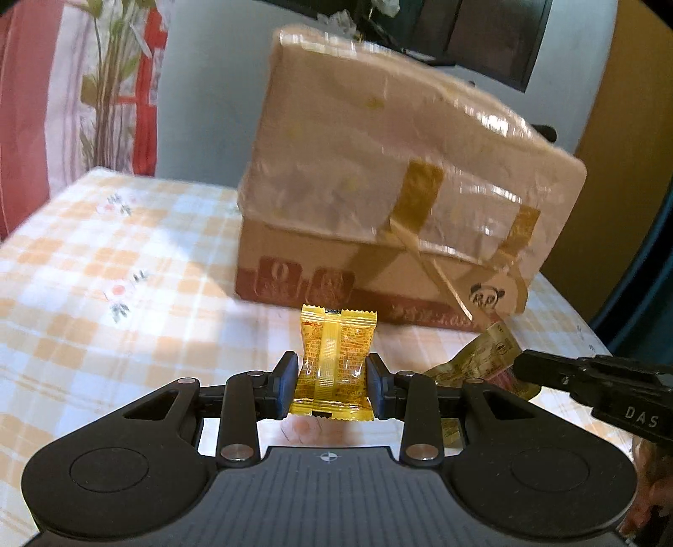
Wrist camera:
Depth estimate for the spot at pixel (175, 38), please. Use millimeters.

672

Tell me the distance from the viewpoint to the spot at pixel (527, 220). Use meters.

0.228

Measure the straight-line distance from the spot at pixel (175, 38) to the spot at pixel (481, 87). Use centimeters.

124.4

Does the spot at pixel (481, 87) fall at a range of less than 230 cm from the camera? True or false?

True

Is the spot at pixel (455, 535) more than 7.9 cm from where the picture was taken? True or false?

False

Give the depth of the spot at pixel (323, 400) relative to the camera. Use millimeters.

140

